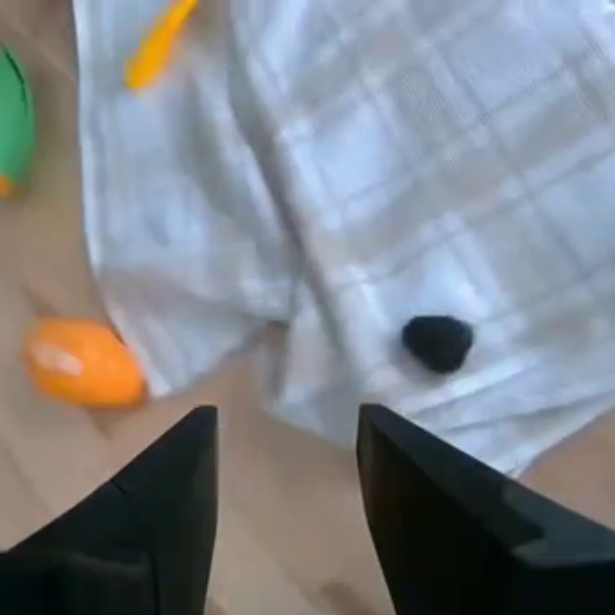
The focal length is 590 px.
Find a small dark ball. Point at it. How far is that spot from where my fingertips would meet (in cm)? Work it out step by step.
Where the fingertips would meet: pixel (296, 427), depth ≈ 10.9 cm
Small dark ball: pixel (435, 335), depth ≈ 23.6 cm
Forward = object depth - fingertip depth = 23.6 - 10.9 = 12.7 cm
Right of the fingertips ≈ 6.8 cm
Down from the fingertips ≈ -1.5 cm
Straight-line distance = √(forward² + right² + down²) = √(12.7² + 6.8² + (-1.5)²) = 14.5 cm
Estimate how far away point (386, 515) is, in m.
0.09
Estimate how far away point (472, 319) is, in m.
0.25
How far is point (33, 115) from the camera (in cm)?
36.7
